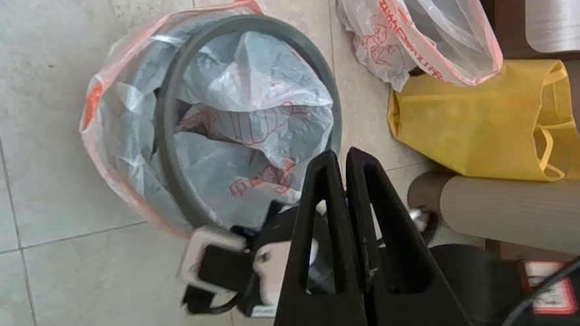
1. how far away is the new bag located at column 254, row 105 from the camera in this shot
19.8 inches
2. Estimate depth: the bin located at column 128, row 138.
16.8 inches
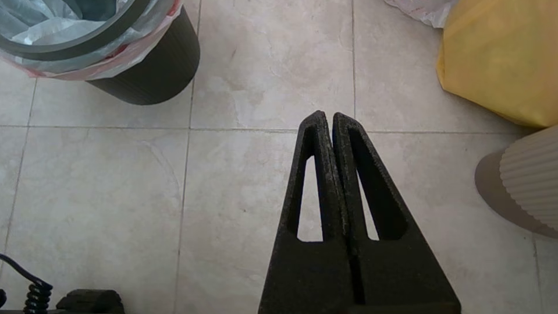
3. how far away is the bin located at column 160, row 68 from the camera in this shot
23.2 inches
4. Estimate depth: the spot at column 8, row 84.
29.3 inches
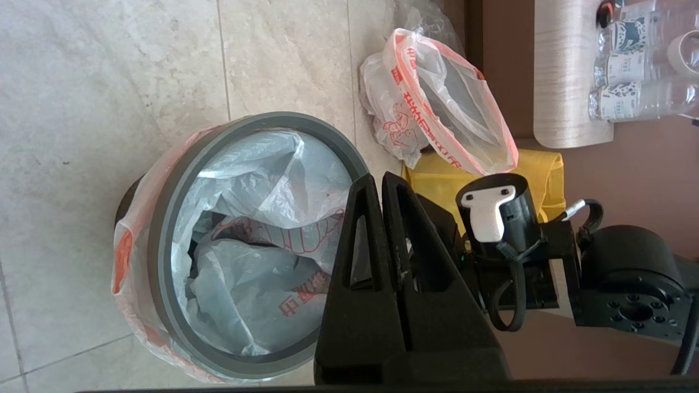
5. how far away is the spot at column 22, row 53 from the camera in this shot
16.6 inches
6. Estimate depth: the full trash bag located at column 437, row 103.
29.5 inches
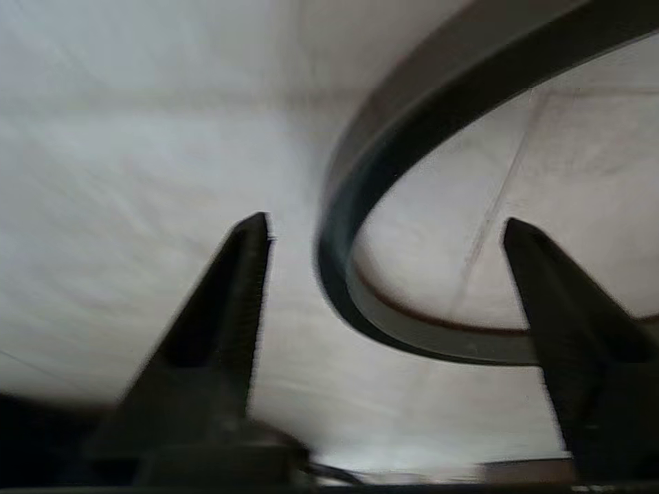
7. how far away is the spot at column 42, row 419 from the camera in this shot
18.8 inches
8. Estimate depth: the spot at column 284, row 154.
5.4 inches
